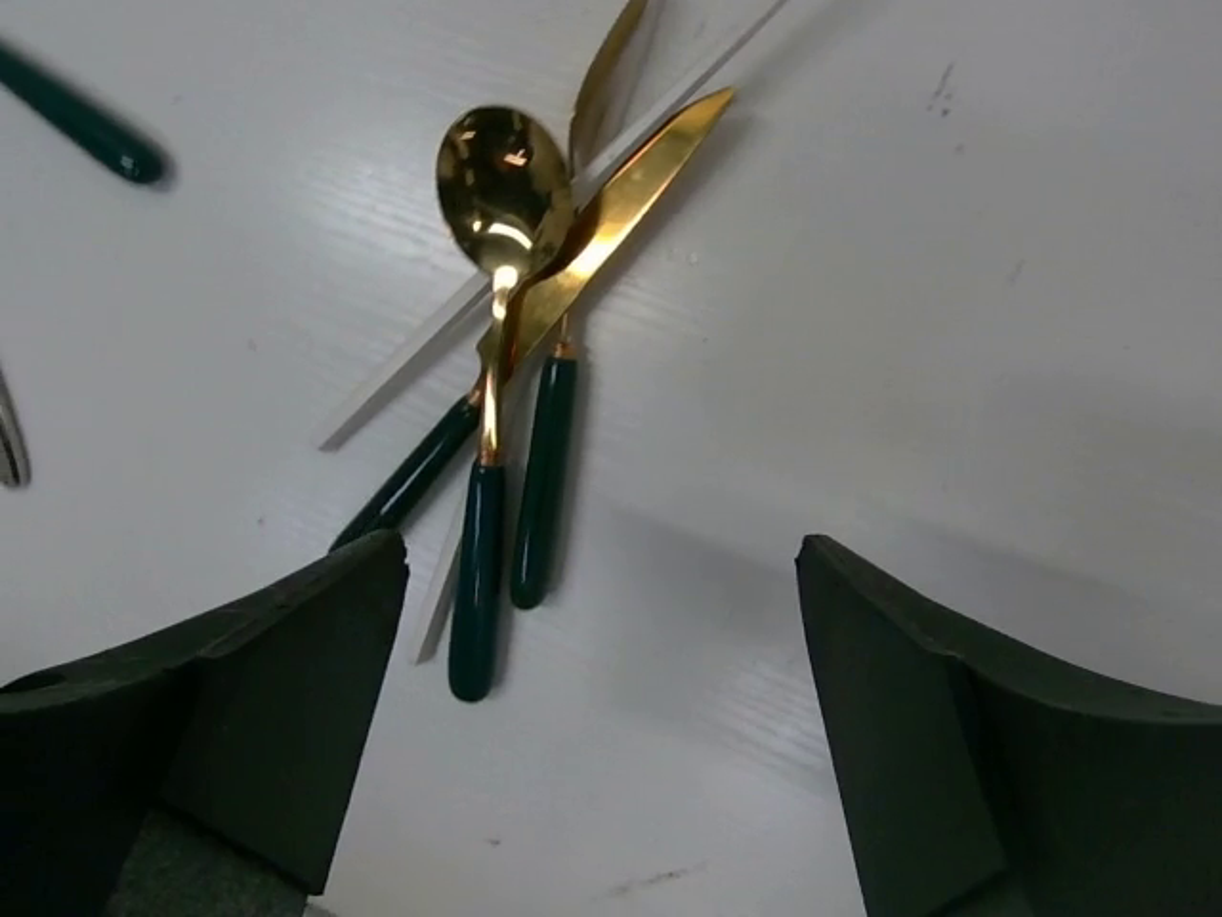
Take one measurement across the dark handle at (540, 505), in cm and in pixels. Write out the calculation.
True span ≈ 8.0 cm
Opposite edges: (526, 609), (562, 357)
Apparent span = √((562 − 526)² + (609 − 357)²) = 255 px
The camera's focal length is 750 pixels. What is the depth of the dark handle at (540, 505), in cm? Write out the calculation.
Depth = focal length × true span ÷ apparent span = 750 × 8.0 ÷ 255 = 23.5 cm
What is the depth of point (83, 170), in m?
0.262
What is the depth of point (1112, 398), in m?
0.205
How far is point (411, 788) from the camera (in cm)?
26.7
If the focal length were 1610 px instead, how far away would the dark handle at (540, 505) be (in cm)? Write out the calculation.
Depth = focal length × true span ÷ apparent span = 1610 × 8.0 ÷ 255 = 50.5 cm
